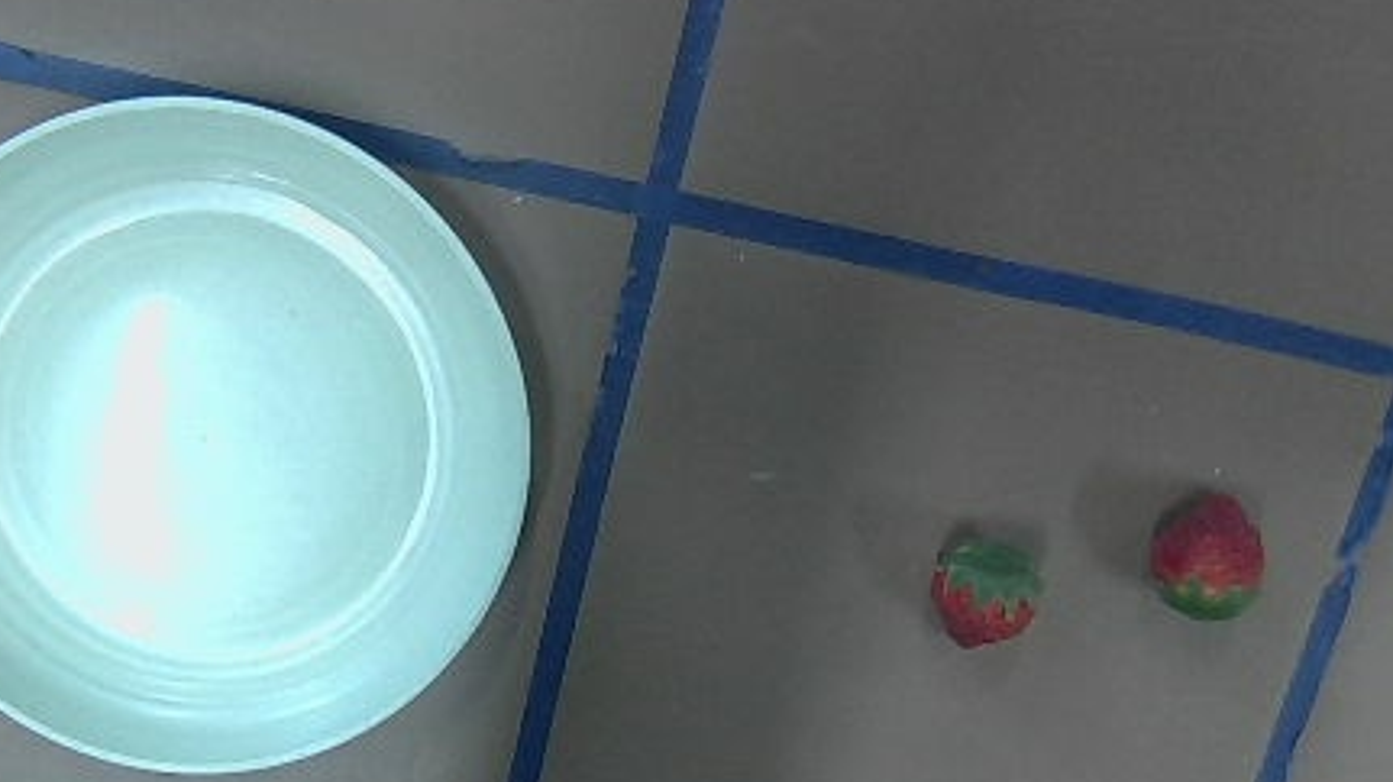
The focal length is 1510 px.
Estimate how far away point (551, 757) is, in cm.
48.5
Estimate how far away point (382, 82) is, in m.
0.438
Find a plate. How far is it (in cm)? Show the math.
Position in the image: (189, 415)
Endpoints: (189, 98), (189, 770)
Apparent size = 770 - 98 = 672 px
Actual size ~ 19.7 cm
Depth = focal length * actual size / apparent size = 1510 * 19.7 / 672 = 44.3 cm
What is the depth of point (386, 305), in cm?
44.4
